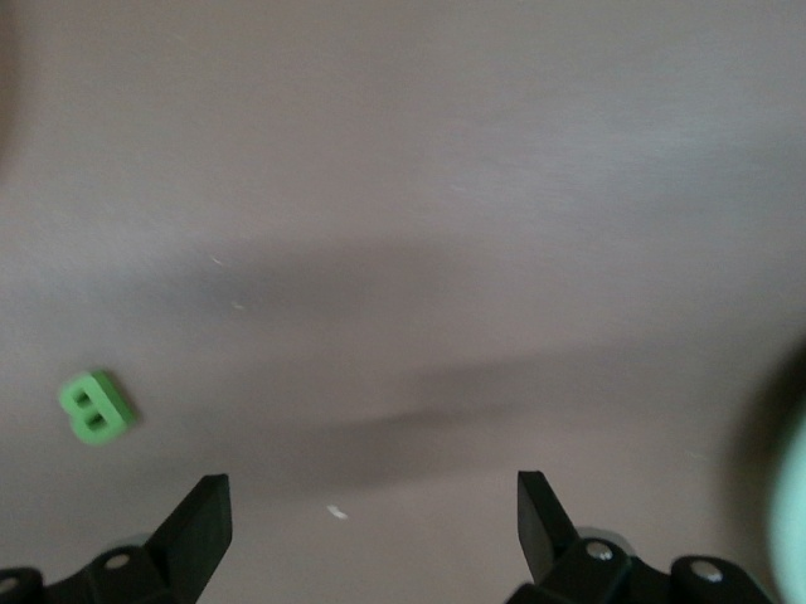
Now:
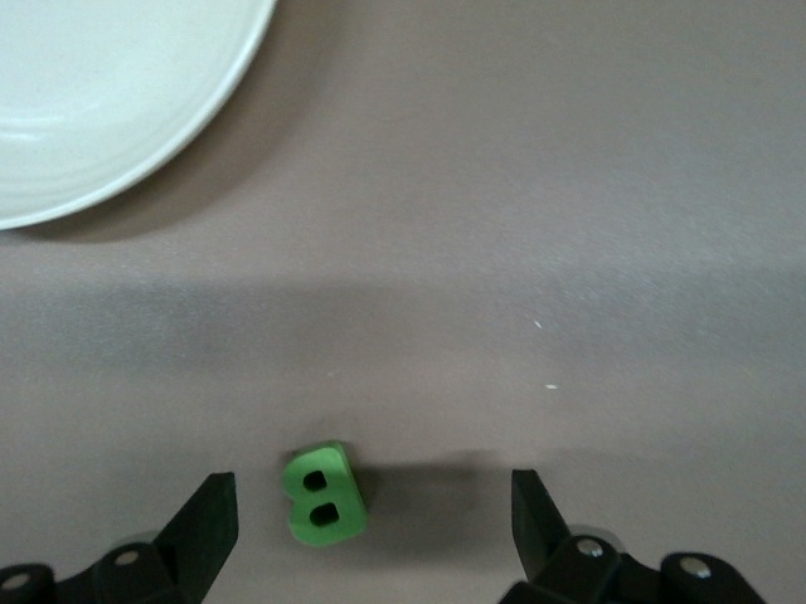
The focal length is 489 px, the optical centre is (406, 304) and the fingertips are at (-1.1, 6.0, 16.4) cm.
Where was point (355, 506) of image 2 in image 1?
[116, 415]
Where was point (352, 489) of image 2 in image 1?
[112, 402]
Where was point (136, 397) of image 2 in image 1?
out of view
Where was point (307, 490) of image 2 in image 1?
[78, 405]
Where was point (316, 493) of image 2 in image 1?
[85, 407]
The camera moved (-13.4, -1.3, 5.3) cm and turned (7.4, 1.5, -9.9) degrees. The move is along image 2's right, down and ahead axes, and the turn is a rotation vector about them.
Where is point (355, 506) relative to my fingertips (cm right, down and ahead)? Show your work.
Match in image 1: (116, 415)
Lens distortion: small
With the camera's turn undone = (116, 415) rotated by (-7.4, -1.5, 9.9) degrees = (68, 430)
Parallax in x = 68 - 355 = -287 px
Pixels from centre = 68 - 406 = -338 px
Depth = (focal length * move right - pixels from centre * move ahead) / parallax = (489 * (-13.4) - (-338) * 5.3) / (-287) = (-6552.6 - (-1791.4)) / (-287) = -4761.2 / (-287) = 16.6 cm
Right of the camera = (x - centre x) * depth / focal length = (355 - 406) * 16.6 / 489 = -1.7 cm
Down from the camera = (y - centre y) * depth / focal length = (506 - 304) * 16.6 / 489 = 6.9 cm
Offset = (right, down, depth) - fingertips = (-1.7, 6.9, 16.6) - (-1.1, 6.0, 16.4) = (-0.6, 0.9, 0.2) cm
Between the fingers? yes
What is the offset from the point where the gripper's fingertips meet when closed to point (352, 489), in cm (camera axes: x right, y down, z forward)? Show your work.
Match in image 1: (112, 402)
Lens distortion: small
With the camera's turn undone = (112, 402) rotated by (-7.4, -1.5, 9.9) degrees = (67, 415)
Parallax in x = 67 - 352 = -285 px
Pixels from centre = 67 - 406 = -339 px
Depth = (focal length * move right - pixels from centre * move ahead) / parallax = (489 * (-13.4) - (-339) * 5.3) / (-285) = (-6552.6 - (-1796.7)) / (-285) = -4755.9 / (-285) = 16.7 cm
Right of the camera = (x - centre x) * depth / focal length = (352 - 406) * 16.7 / 489 = -1.8 cm
Down from the camera = (y - centre y) * depth / focal length = (489 - 304) * 16.7 / 489 = 6.3 cm
Offset = (right, down, depth) - fingertips = (-1.8, 6.3, 16.7) - (-1.1, 6.0, 16.4) = (-0.7, 0.3, 0.3) cm
Between the fingers? yes
